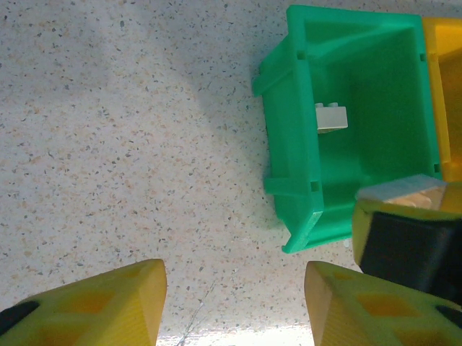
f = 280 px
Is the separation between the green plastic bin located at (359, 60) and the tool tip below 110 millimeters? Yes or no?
No
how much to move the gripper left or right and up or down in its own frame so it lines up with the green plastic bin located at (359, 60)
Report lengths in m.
0.118 right, 0.047 up
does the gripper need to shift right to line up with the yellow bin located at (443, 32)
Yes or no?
Yes
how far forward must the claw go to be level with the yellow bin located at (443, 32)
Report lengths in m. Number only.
0.198
